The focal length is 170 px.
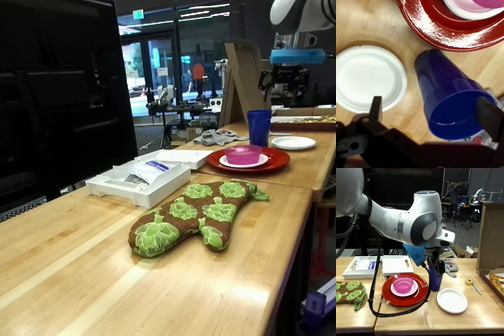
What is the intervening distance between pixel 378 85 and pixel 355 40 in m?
0.097

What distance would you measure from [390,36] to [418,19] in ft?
0.186

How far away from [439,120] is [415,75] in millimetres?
120

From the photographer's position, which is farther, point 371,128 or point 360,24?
point 360,24

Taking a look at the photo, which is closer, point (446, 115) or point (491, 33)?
point (446, 115)

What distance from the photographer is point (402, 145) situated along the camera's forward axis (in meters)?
0.084

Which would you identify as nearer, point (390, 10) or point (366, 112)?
point (390, 10)

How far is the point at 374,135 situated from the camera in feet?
0.301

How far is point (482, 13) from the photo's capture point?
0.295 metres

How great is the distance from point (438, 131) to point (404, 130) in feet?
0.696

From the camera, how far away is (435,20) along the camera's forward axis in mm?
287

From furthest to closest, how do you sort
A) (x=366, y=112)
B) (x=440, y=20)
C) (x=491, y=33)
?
(x=366, y=112), (x=491, y=33), (x=440, y=20)

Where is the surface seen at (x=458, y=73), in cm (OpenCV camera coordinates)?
(5.2, -1.4, 24.6)

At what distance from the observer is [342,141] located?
0.316ft

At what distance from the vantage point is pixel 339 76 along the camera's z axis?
30.6cm

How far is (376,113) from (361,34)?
0.205 metres

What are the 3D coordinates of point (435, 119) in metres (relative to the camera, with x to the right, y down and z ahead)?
(0.024, 0.053, 0.265)

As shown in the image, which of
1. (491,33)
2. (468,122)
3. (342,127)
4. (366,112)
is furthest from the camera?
(366,112)

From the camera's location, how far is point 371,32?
28.6 cm

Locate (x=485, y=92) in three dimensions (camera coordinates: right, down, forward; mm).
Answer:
(76, 10, 213)

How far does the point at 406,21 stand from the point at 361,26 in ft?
0.250

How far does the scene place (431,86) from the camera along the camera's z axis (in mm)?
239

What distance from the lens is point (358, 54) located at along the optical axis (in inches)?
11.36
